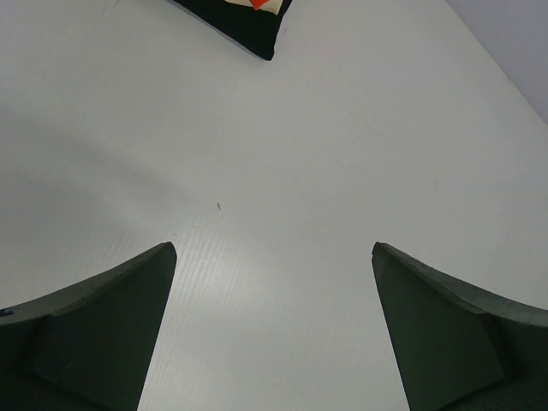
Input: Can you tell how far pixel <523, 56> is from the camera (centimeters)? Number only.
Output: 53.3
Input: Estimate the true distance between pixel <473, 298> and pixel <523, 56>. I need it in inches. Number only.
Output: 25.1
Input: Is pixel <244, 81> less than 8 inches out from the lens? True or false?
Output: false
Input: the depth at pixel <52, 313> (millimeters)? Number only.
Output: 72
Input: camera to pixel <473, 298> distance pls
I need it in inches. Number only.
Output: 3.2
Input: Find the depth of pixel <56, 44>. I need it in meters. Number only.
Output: 0.263
